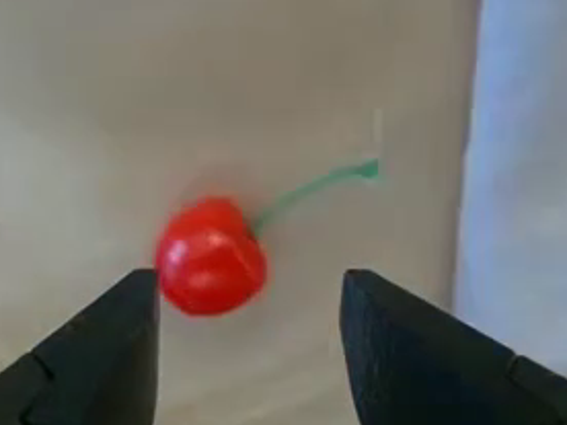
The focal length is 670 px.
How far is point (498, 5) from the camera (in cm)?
13.9
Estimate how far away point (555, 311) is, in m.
0.15
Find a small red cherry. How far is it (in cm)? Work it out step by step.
Position in the image: (208, 251)
Opposite edges: (180, 212), (232, 308)
Size in pixels = sqrt((232 - 180)^2 + (308 - 212)^2) = 109 px
True size ≈ 2.4 cm
Depth = focal length * true size / size in pixels = 670 * 2.4 / 109 = 14.8 cm
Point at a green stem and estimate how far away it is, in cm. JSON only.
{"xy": [364, 171], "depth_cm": 15.4}
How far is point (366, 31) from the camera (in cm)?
14.3
